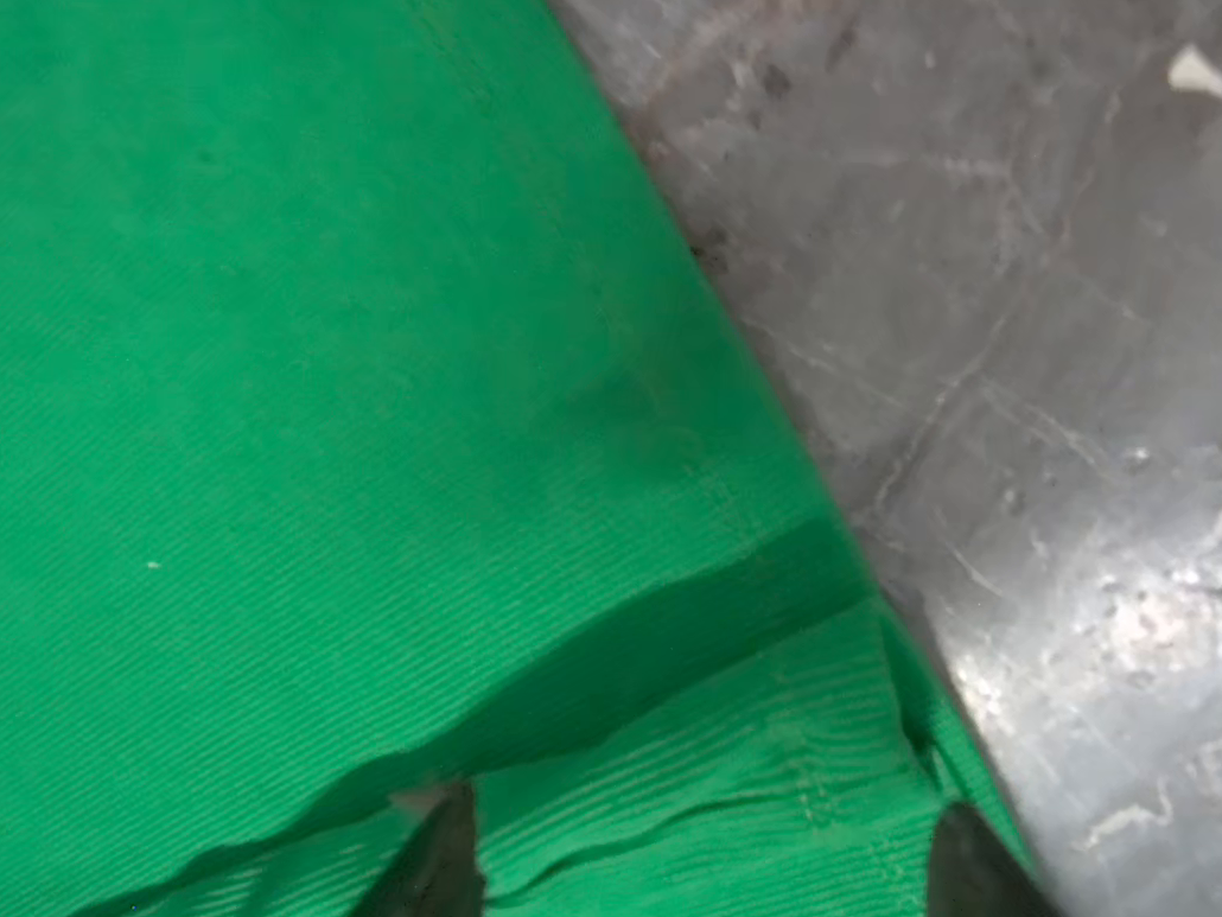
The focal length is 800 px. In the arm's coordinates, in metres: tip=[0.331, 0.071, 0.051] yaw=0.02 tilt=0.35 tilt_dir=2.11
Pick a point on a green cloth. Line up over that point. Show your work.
Green cloth: at (214, 465)
Where the gripper would land: (746, 668)
Gap right in the picture ≈ -0.096 m
Gap up in the picture ≈ 0.028 m
Picture right, in the arm's axes = (cos(yaw), sin(yaw)) = (cos(0.02), sin(0.02)) = (1.000, 0.020)
Picture up, in the arm's axes = (-sin(yaw), cos(yaw)) = (-0.020, 1.000)
Move = gap right · picture right + gap up · picture up = -0.096 · (1.000, 0.020) + 0.028 · (-0.020, 1.000) = (-0.097, 0.026) m
Target = tip + move = (0.331, 0.071) + (-0.097, 0.026) = (0.234, 0.097) m
Length of the move = √((-0.097)² + 0.026²) = 0.100 m
Lined up to begin with (within 0.02 m)? 0.100 ≥ 0.02, so no
